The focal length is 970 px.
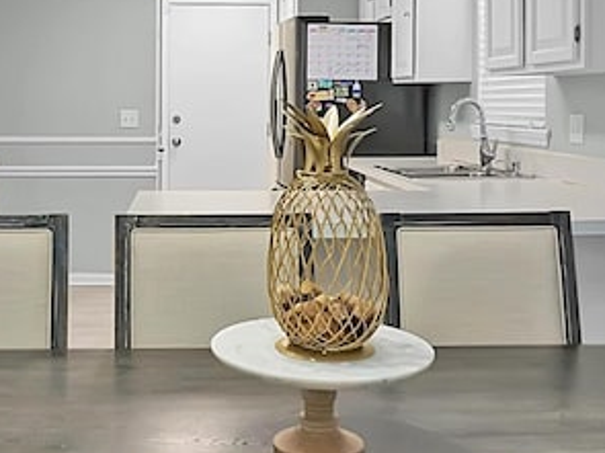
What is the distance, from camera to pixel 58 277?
1915mm

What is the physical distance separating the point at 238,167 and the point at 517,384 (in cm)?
591

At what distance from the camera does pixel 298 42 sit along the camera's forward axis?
18.4ft

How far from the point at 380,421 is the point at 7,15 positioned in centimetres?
527

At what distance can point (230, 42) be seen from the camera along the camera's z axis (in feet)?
24.2

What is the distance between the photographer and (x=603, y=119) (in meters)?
3.81

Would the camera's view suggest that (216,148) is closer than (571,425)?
No

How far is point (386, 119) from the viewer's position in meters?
5.89

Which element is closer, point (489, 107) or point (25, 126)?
point (489, 107)

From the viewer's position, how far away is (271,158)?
7.24m

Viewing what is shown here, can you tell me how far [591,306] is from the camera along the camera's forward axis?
10.0ft

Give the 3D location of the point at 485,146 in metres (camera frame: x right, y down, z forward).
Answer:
(0.86, -0.39, 4.78)

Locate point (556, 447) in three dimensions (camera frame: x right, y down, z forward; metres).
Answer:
(0.33, 0.29, 1.34)

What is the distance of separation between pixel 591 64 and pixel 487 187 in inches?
28.7

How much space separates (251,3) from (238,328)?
622 cm

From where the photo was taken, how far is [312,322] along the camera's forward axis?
4.09 feet

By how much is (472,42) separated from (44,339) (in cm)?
380

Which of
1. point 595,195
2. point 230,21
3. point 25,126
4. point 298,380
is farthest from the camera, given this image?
point 230,21

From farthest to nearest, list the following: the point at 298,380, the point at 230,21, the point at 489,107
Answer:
1. the point at 230,21
2. the point at 489,107
3. the point at 298,380

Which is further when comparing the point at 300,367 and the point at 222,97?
the point at 222,97

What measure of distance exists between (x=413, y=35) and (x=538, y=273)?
133 inches

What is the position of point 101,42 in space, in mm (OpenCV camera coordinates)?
(-1300, -1197, 6130)

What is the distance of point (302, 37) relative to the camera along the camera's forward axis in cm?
558
